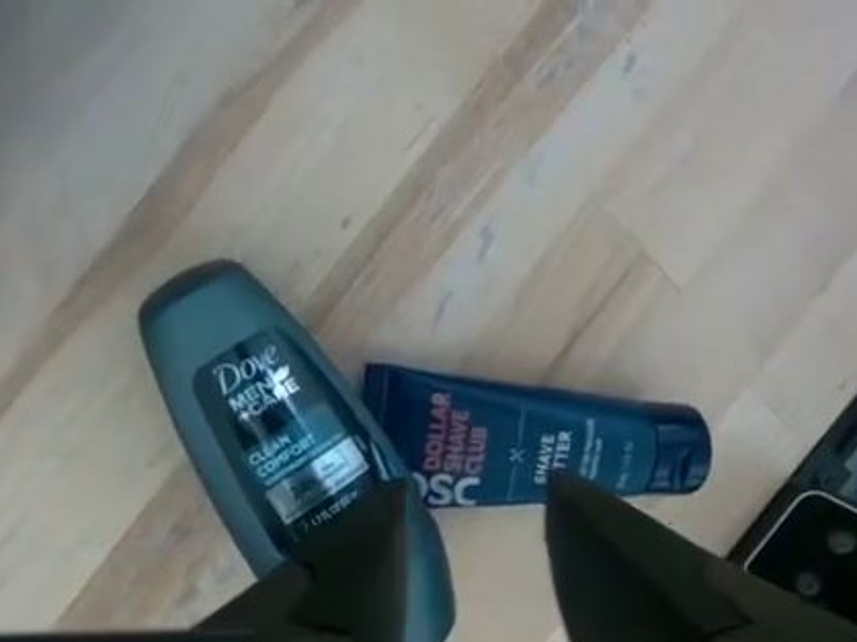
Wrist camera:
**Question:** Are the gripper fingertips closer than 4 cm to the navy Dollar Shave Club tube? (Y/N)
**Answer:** N

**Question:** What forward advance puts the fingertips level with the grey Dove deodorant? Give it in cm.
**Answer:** Estimated 4.0 cm.

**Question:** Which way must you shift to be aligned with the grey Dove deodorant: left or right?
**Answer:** Left, no doubt.

